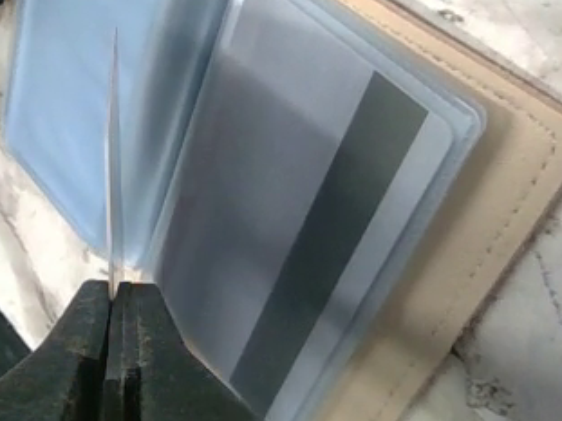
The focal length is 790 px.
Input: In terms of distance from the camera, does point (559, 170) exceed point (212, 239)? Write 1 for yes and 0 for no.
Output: 0
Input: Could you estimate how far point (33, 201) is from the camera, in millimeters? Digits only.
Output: 254
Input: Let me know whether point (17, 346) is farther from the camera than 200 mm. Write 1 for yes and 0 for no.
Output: 1
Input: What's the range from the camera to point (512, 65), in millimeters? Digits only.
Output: 130
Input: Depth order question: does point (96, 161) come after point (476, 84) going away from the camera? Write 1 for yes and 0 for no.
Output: 1
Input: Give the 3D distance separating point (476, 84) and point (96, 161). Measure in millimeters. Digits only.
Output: 100
